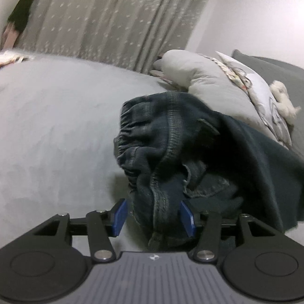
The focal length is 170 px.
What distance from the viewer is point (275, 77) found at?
1049 millimetres

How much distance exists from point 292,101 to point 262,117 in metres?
0.574

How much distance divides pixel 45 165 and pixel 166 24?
100.23 inches

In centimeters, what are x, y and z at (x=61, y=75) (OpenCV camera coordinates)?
(-41.1, -35.7, 66.7)

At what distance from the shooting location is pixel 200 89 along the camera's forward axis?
2.605 feet

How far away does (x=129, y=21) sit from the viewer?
1862mm

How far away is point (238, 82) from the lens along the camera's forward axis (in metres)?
0.749

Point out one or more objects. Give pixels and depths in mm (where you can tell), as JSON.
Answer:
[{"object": "jeans", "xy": [176, 149]}, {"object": "grey bed", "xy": [35, 140], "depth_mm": 269}]

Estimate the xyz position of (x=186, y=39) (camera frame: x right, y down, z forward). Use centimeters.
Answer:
(52.0, -173.8, 225.0)

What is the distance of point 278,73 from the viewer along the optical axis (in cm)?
102.2

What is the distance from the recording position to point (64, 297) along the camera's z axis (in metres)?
0.032

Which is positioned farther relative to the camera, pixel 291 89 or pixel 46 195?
pixel 291 89

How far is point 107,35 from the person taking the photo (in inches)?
74.80

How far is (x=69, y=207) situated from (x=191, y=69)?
0.913 meters

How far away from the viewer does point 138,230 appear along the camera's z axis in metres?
0.199

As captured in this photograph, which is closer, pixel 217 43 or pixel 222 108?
pixel 222 108

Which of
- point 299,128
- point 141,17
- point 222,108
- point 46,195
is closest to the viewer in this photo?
point 46,195

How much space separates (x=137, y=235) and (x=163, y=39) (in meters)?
2.619
